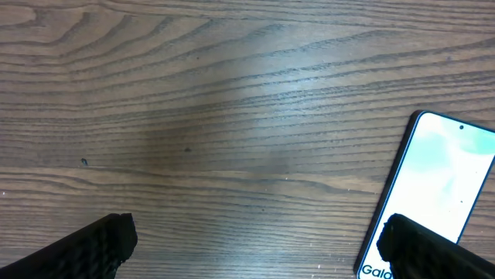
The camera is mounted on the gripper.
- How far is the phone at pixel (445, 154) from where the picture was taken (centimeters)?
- The estimated depth of the phone from the camera is 20.4 centimetres.
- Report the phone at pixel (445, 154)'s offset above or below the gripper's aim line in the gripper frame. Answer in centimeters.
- The up/down offset of the phone at pixel (445, 154) from the tool axis, in the tool frame, is 2.8 centimetres down.
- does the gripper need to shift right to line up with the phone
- yes
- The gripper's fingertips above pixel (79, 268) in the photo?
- Yes.
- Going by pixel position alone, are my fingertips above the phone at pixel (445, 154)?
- No.
